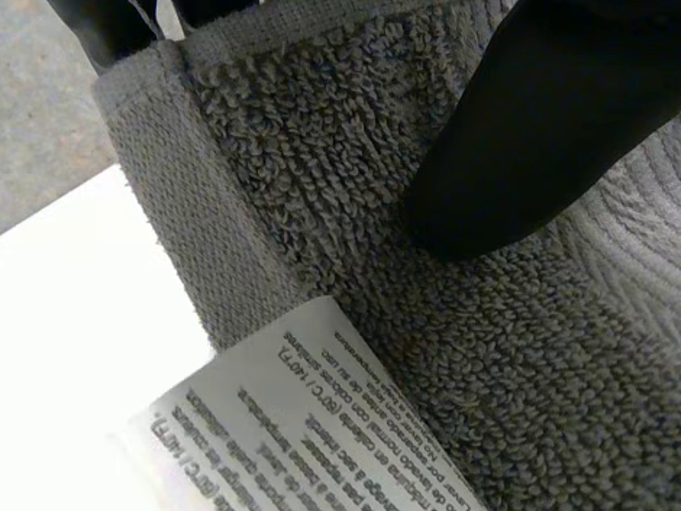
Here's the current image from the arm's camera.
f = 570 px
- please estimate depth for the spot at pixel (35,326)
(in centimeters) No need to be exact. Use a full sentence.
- The z-distance from the camera to the spot at pixel (35,326) is 38 cm.
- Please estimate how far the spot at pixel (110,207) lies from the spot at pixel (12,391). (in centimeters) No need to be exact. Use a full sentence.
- The actual distance between the spot at pixel (110,207) and the spot at pixel (12,391) is close to 18 cm.
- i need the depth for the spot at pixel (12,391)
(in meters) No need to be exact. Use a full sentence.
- Looking through the camera, the spot at pixel (12,391) is about 0.33 m away.
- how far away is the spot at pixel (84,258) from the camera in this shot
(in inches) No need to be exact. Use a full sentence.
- The spot at pixel (84,258) is at a depth of 17 in.
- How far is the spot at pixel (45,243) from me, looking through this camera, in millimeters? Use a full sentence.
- From the lens, the spot at pixel (45,243) is about 467 mm away.
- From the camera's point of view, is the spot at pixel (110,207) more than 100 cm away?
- no
